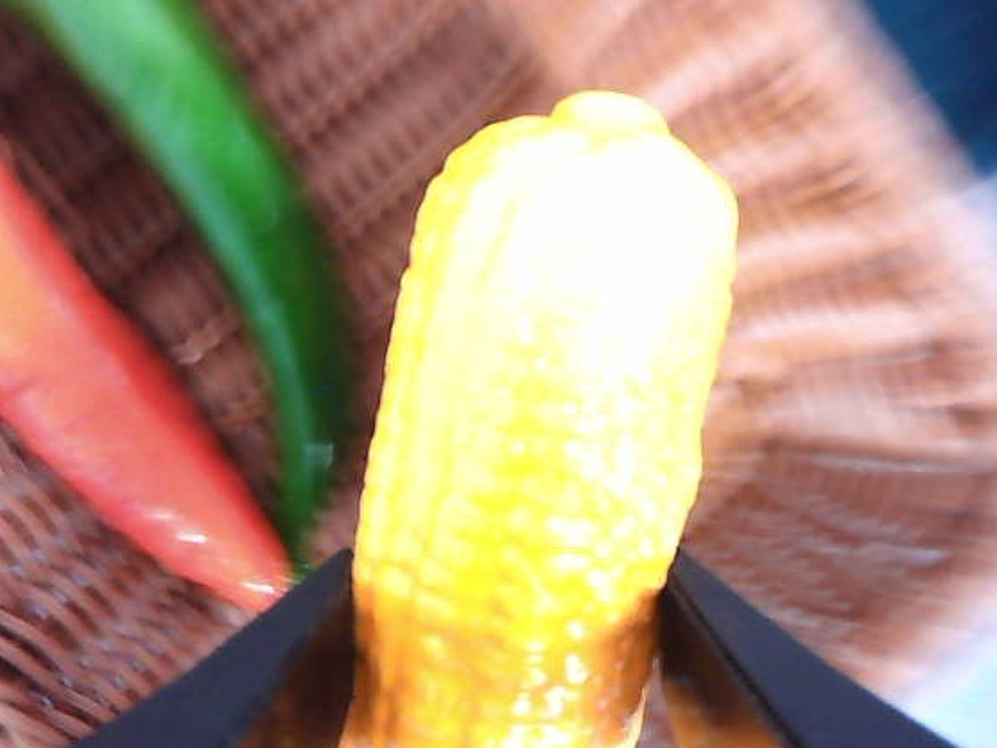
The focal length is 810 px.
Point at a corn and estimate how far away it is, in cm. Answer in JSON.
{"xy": [538, 478], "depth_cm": 9.3}
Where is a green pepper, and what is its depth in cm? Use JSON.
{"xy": [225, 210], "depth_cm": 16.6}
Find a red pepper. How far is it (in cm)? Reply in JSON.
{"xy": [65, 372], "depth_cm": 16.5}
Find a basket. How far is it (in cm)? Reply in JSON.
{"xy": [818, 390], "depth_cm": 19.0}
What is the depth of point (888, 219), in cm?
15.7
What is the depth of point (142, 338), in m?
0.18
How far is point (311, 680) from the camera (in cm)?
9.6
